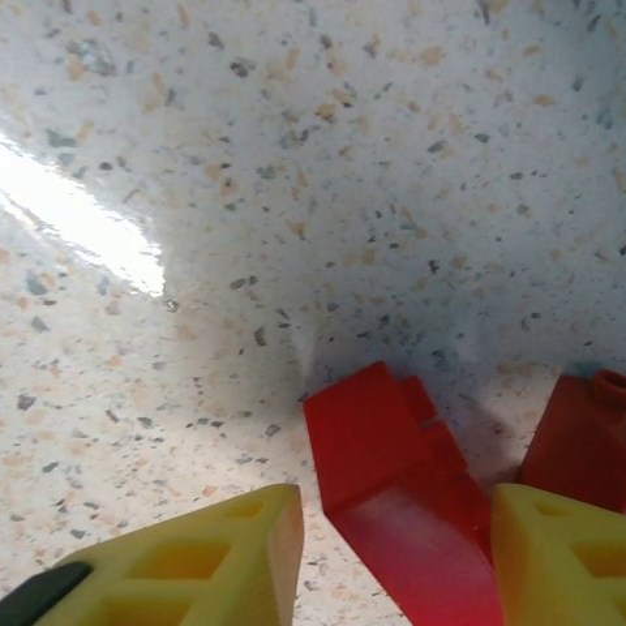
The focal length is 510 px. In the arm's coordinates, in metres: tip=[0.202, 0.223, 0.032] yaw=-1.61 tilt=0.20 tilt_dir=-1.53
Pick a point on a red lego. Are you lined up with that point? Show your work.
Red lego: at (376, 450)
Spot straight below the gripper: (395, 507)
Gap right in the image ~ -0.004 m
Gap up in the image ~ 0.015 m
Image right, in the arm's axes = (cos(yaw), sin(yaw)) = (cos(-1.61), sin(-1.61)) = (-0.039, -0.999)
Image up, in the arm's axes = (-sin(yaw), cos(yaw)) = (0.999, -0.039)
Move = gap right * image right + gap up * image up = -0.004 * (-0.039, -0.999) + 0.015 * (0.999, -0.039) = (0.015, 0.003) m
New position = tip + move = (0.202, 0.223) + (0.015, 0.003) = (0.217, 0.226) m
Length of the move = sqrt(0.015**2 + 0.003**2) = 0.015 m
Lined up (within 0.02 m)? 0.015 < 0.02, so yes
